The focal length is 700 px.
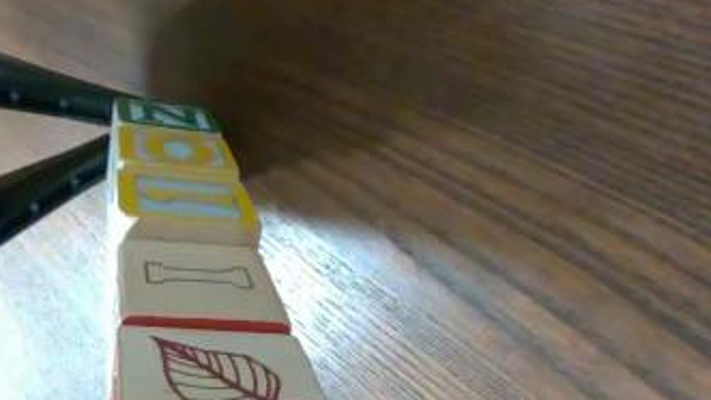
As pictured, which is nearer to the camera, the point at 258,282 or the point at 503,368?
the point at 258,282

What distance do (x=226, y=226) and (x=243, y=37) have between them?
81mm

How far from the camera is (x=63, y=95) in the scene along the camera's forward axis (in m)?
0.20

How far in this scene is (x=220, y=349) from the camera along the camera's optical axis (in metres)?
0.10

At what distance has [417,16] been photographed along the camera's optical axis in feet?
0.55

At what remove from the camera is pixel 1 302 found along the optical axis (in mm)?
360

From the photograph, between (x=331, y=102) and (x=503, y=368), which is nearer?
(x=503, y=368)

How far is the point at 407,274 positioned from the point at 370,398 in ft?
0.12

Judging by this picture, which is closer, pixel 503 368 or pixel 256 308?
pixel 256 308

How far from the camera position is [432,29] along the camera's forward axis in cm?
16.6

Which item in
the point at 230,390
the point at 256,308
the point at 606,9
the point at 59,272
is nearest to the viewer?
the point at 230,390

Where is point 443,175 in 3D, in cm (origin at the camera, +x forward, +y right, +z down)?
(16.7, 1.9, -0.5)

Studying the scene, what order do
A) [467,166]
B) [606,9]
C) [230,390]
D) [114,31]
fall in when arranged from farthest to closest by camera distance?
[114,31]
[467,166]
[606,9]
[230,390]

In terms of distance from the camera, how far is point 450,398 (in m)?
0.17

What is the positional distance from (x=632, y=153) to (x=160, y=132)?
11.5cm

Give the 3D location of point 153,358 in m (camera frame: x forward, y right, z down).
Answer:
(0.099, -0.030, 0.023)

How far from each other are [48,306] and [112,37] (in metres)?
0.14

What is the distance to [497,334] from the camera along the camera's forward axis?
162 mm

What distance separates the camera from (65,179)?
21.1cm

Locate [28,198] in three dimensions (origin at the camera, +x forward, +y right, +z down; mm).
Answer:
(205, -102, -1)

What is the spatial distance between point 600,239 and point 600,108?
0.03 meters

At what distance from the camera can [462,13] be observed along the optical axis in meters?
0.16

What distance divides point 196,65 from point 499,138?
10.8cm
